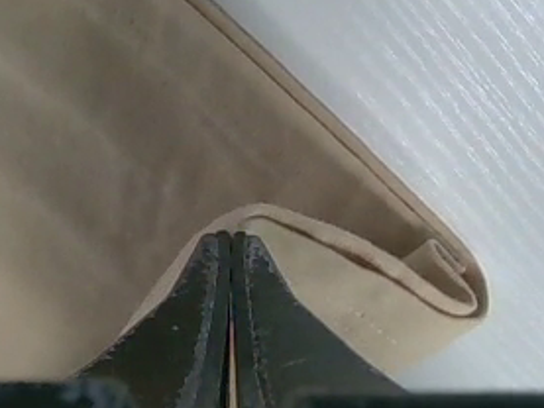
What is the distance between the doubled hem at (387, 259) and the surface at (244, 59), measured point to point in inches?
2.4
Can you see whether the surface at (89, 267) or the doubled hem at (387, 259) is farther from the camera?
surface at (89, 267)
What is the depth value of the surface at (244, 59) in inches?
7.5
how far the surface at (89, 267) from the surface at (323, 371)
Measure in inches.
6.4
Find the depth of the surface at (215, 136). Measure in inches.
7.9
